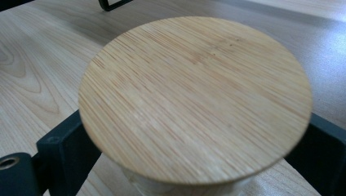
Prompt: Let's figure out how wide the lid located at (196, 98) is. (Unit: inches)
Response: 3.0 inches.

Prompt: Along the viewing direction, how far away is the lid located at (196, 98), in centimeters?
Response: 5.9 centimeters.

